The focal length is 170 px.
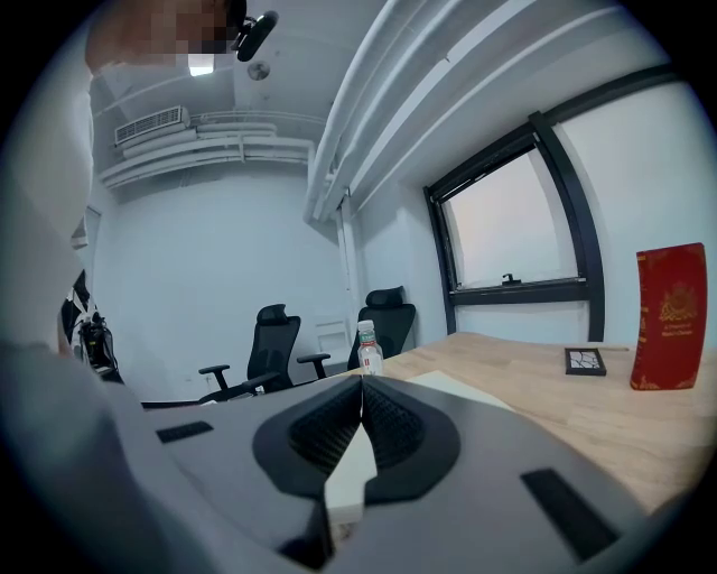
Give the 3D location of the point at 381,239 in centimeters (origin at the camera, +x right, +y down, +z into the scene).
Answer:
(18.5, -45.4, 148.7)

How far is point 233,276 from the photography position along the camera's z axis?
1642mm

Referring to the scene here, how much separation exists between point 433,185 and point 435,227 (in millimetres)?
351

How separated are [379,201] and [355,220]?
0.474 meters

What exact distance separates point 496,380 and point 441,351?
0.305 metres

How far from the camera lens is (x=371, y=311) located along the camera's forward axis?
53.76 inches

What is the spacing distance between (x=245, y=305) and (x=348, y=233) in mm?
1380

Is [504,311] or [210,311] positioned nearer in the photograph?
[504,311]

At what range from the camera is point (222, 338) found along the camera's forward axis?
154.1 cm

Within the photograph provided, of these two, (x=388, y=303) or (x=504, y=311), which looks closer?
(x=504, y=311)

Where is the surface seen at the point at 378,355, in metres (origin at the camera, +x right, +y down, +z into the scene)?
(0.042, 0.164, 0.399)

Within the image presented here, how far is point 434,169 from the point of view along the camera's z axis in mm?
1001

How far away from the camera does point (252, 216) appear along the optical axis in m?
1.750

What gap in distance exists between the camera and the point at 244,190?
1716 mm

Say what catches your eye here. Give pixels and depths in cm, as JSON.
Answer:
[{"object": "folder", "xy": [458, 385], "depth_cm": 29.6}]

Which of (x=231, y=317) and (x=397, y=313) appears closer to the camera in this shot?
(x=397, y=313)

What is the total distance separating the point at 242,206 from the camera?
1.704m

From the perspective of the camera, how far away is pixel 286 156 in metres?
1.610
